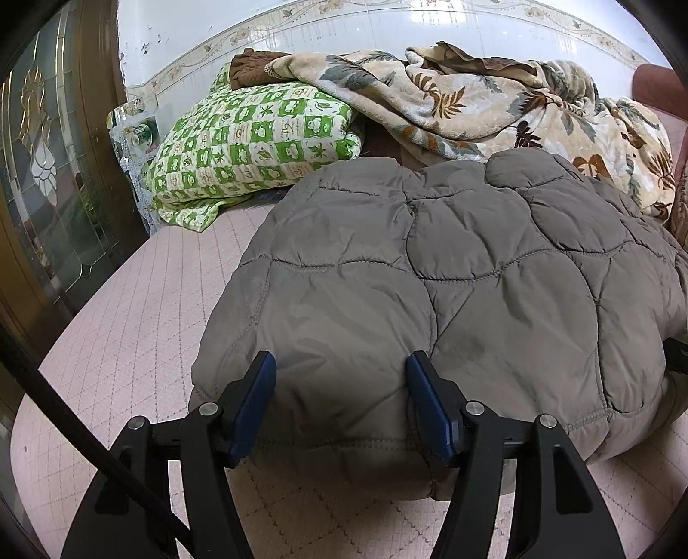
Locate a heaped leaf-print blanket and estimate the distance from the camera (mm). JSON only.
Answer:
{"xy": [473, 99], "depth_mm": 356}

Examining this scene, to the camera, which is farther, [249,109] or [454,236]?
[249,109]

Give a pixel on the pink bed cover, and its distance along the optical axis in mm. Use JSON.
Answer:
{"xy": [129, 323], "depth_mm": 281}

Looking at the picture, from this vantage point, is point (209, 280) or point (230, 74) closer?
point (209, 280)

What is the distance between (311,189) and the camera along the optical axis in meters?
0.225

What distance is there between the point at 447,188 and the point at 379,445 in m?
0.197

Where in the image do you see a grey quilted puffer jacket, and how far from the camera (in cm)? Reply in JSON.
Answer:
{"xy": [473, 280], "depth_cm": 13.1}

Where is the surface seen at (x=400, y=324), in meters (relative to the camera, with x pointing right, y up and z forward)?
(0.027, -0.018, 0.123)

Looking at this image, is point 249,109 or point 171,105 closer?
point 249,109

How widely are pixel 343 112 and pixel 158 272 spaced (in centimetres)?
40.0

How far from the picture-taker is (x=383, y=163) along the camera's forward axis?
9.89 inches

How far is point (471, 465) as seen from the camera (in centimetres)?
4.9

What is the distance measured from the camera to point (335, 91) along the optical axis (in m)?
0.336

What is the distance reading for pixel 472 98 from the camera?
1.171 ft

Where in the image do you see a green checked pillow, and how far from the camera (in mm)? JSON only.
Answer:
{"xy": [250, 142], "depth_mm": 367}

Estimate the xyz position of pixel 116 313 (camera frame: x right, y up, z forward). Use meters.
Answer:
(-0.358, -0.041, 0.305)

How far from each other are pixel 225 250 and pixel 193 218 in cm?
17.8

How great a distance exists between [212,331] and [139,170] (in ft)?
2.801

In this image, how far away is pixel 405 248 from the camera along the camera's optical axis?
0.523 feet

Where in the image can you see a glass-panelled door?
(43, 172)

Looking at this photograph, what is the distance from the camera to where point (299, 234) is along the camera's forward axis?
0.173 m

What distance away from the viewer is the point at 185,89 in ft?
2.005
